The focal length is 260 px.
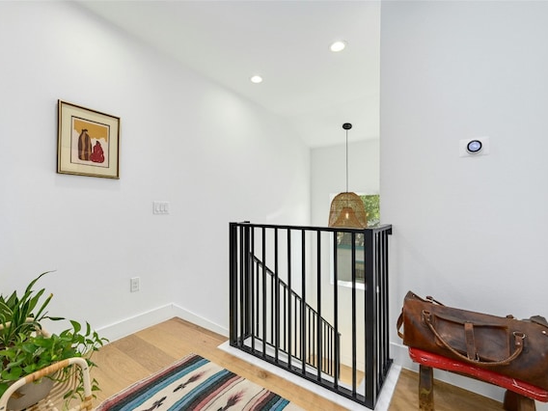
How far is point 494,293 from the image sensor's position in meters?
1.43

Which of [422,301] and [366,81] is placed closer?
[422,301]

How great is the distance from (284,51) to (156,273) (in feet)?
7.89

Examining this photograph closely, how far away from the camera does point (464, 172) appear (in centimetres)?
150

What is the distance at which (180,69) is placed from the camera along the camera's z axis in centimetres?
267

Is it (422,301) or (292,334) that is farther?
(292,334)

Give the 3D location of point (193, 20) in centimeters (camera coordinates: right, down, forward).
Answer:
(-64, -148, 210)

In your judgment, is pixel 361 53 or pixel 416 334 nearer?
pixel 416 334

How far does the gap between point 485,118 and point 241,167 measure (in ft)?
8.41

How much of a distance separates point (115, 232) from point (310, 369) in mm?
1919

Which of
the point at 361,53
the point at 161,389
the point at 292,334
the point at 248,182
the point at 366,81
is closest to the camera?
the point at 161,389

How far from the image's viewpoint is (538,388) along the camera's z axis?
1.04m

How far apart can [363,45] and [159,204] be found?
239 centimetres

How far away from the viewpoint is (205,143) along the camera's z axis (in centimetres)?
290

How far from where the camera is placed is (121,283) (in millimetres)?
2209

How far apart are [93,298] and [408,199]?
244 centimetres

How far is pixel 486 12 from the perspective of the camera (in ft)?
4.73

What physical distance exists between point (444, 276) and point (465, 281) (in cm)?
11

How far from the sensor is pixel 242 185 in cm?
345

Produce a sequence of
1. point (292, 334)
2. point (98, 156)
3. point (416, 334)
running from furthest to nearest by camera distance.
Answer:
point (292, 334) > point (98, 156) > point (416, 334)

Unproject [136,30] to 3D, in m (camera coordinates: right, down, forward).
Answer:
(-1.16, -1.48, 2.23)

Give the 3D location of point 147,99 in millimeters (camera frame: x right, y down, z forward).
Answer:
(-1140, -954, 2382)

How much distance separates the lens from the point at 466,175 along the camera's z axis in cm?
150
